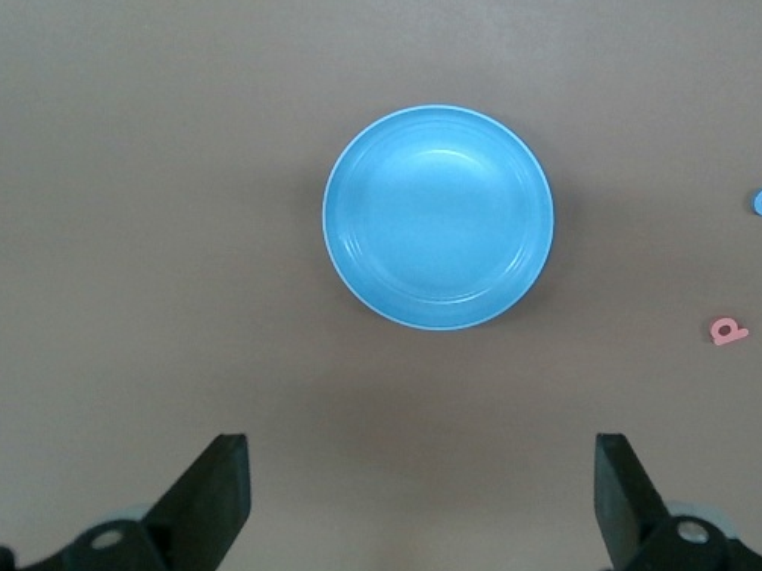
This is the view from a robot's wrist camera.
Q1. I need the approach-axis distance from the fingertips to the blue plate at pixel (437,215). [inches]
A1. 14.2

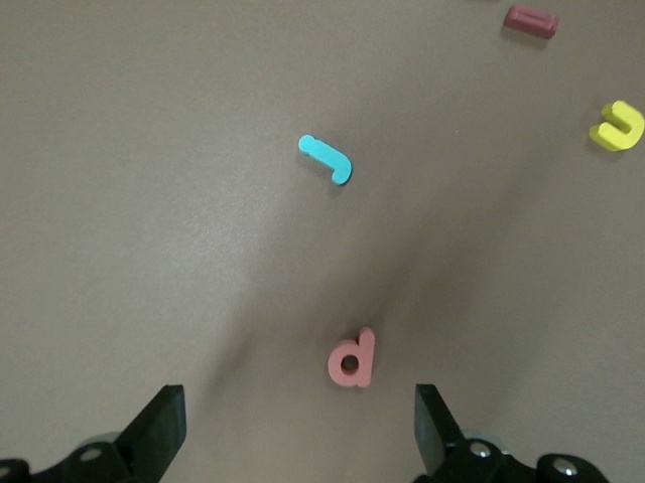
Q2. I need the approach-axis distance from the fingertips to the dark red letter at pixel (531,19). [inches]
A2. 2.7

